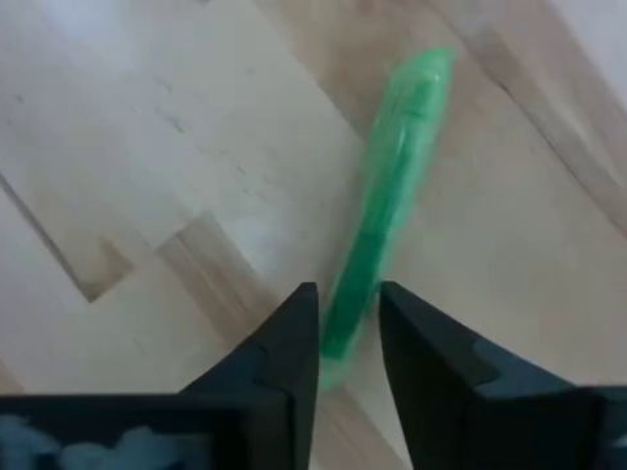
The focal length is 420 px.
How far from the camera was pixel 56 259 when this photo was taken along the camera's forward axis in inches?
4.58

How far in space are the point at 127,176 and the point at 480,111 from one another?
0.305 feet

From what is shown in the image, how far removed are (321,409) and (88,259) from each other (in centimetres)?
7.4

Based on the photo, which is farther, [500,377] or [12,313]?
[12,313]

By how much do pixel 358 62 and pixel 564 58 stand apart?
0.051 metres

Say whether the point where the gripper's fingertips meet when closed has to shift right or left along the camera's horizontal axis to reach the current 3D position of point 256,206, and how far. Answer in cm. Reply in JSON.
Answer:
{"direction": "left", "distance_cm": 2.6}

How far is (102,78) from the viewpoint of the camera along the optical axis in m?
0.114

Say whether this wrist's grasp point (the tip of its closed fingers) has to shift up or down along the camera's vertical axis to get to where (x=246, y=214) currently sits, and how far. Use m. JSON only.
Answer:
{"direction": "up", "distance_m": 0.023}

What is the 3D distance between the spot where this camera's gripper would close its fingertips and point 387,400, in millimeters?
26

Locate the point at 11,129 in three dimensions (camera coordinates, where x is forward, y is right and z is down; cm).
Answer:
(11.6, -8.3, -2.9)

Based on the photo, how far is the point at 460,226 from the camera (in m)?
0.106

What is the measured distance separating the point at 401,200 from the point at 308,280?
0.031 meters

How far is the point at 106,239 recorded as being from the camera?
0.115m

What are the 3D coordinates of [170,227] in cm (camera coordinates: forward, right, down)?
(11.3, -3.8, -0.2)

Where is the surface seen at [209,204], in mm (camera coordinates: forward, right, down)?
(112, -27, -8)

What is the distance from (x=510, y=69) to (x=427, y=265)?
0.173 ft

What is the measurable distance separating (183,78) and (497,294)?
0.098m

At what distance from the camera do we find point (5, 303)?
11.8 cm

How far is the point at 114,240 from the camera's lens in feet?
0.376

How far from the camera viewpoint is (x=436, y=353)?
0.230 ft

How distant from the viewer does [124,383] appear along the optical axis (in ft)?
0.380

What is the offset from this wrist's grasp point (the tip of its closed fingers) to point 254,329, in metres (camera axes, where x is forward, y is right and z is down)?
(0.003, -0.027, 0.007)

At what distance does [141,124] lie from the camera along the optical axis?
113 millimetres

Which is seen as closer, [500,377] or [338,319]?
[500,377]

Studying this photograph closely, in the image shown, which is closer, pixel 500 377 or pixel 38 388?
pixel 500 377
